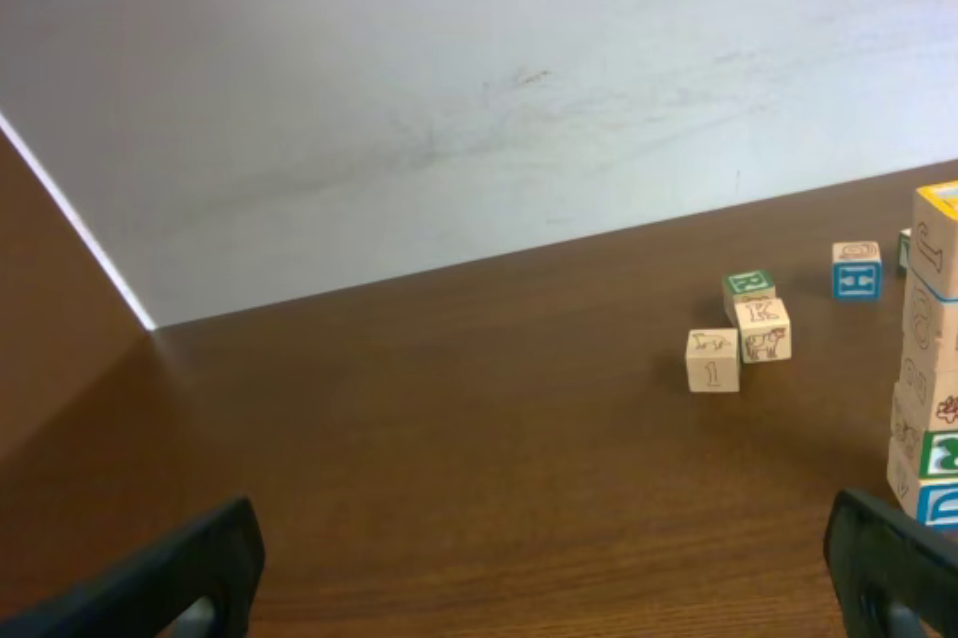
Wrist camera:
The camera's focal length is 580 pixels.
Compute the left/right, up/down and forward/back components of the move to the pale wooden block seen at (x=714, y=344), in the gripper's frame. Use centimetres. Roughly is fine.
10 cm to the right; 10 cm down; 24 cm forward
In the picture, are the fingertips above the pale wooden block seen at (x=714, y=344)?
No
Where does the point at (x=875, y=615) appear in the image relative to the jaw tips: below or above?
Below
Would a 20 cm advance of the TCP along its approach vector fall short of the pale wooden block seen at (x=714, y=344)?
Yes
